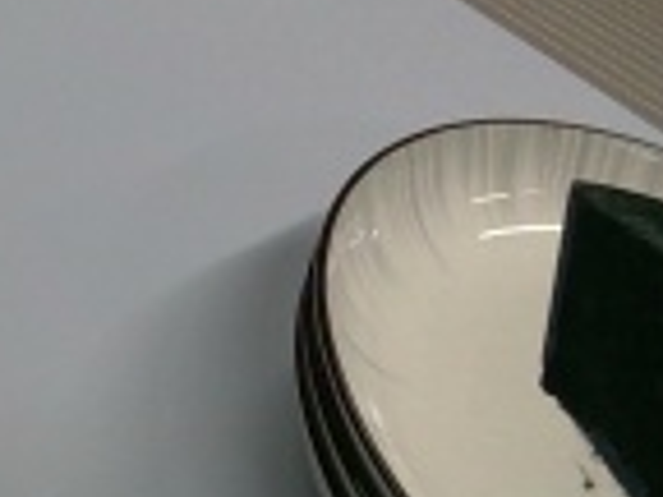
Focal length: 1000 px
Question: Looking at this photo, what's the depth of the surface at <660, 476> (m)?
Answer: 0.093 m

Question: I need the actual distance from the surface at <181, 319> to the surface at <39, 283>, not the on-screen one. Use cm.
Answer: 3.8 cm

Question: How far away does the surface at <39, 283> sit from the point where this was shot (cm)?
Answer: 24.7 cm

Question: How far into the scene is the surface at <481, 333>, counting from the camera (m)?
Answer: 0.266 m

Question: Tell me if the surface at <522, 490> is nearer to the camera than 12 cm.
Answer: No

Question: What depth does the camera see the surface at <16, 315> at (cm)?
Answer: 23.6 cm

